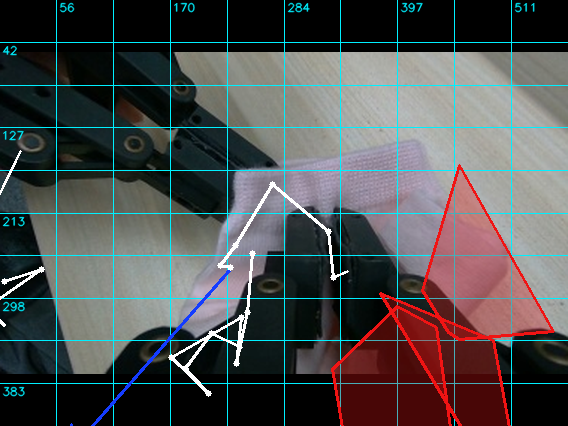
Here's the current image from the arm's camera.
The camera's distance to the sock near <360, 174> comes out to 95 mm.
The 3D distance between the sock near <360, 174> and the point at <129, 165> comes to 66 mm.
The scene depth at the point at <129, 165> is 92 mm.
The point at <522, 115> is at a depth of 132 mm.
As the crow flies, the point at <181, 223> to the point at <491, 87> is 146 mm.
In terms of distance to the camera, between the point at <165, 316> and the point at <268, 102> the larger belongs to the point at <268, 102>.
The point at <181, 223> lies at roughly 138 mm from the camera.
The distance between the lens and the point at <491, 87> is 139 mm.
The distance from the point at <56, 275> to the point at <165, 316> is 53 mm.
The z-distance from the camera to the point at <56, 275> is 138 mm.
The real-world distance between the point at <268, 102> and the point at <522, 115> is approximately 110 mm.
